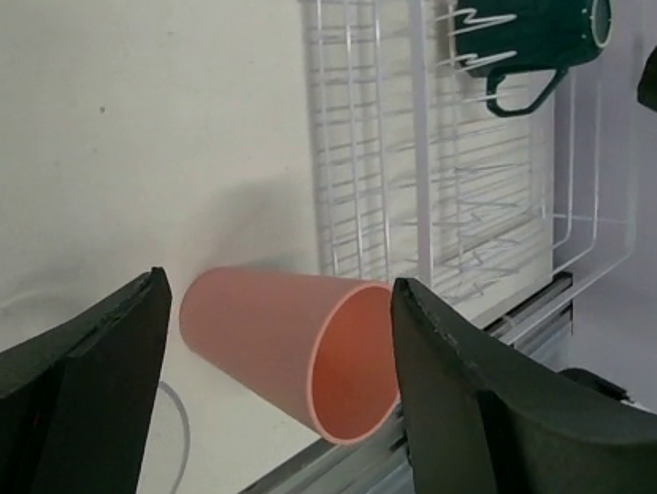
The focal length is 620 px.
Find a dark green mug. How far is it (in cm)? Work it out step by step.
Position in the image: (530, 23)
Endpoints: (454, 53), (607, 39)
Size in pixels = sqrt((607 - 454)**2 + (53 - 39)**2) = 154 px
True size ~ 12.3 cm
Depth = focal length * true size / size in pixels = 620 * 12.3 / 154 = 49.5 cm
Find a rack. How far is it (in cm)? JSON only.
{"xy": [459, 197], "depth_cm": 62.6}
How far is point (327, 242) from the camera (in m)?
0.49
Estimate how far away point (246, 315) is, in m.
0.35
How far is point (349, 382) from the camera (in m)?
0.37
